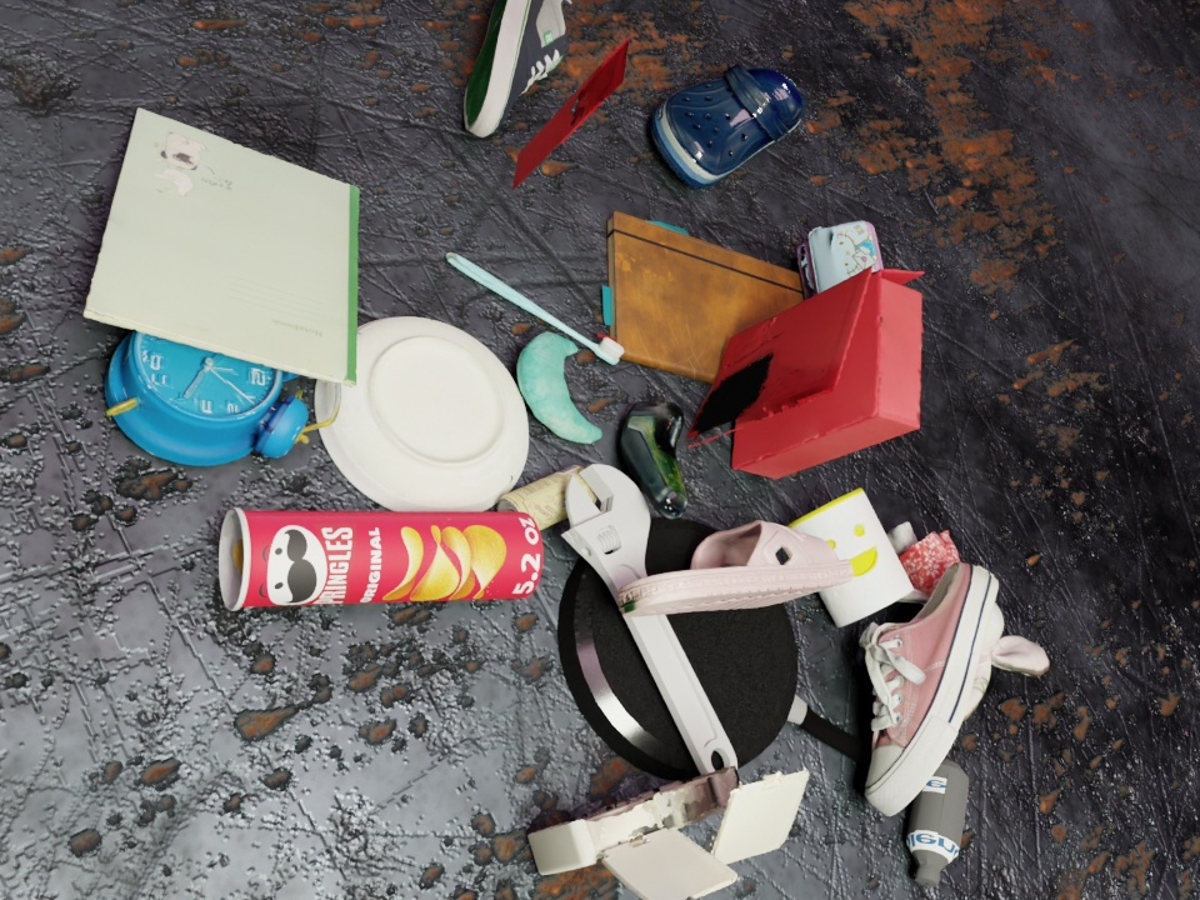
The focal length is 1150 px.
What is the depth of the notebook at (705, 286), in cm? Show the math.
Edge pixels: (607, 230), (804, 297)
Physical span across the view ~ 20.9 cm
Span in the image = sqrt((804 - 607)**2 + (297 - 230)**2) = 208 px
Distance = focal length * physical span / span in the image = 1150 * 20.9 / 208 = 115.6 cm
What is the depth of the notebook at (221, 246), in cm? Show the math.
Edge pixels: (104, 224), (356, 290)
Physical span across the view ~ 19.6 cm
Span in the image = sqrt((356 - 104)**2 + (290 - 224)**2) = 260 px
Distance = focal length * physical span / span in the image = 1150 * 19.6 / 260 = 86.7 cm
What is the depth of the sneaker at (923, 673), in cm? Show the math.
Edge pixels: (996, 578), (863, 793)
Physical span across the view ~ 22.2 cm
Span in the image = sqrt((996 - 863)**2 + (793 - 578)**2) = 253 px
Distance = focal length * physical span / span in the image = 1150 * 22.2 / 253 = 100.9 cm
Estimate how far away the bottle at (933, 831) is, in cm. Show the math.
Edge pixels: (947, 759), (926, 887)
Physical span across the view ~ 11.5 cm
Span in the image = sqrt((947 - 926)**2 + (887 - 759)**2) = 130 px
Distance = focal length * physical span / span in the image = 1150 * 11.5 / 130 = 101.7 cm
